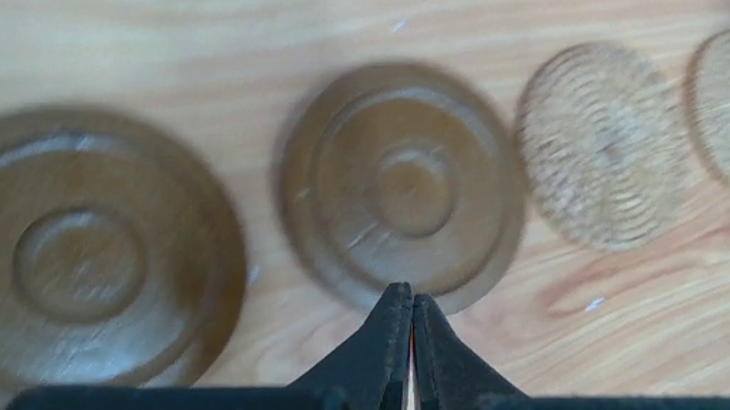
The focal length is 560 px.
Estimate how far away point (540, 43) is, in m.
0.276
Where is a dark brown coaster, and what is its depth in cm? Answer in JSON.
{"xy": [401, 188], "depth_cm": 23.5}
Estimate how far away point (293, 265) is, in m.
0.222
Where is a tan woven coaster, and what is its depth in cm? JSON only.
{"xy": [601, 131], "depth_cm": 27.9}
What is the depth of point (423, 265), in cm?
23.4
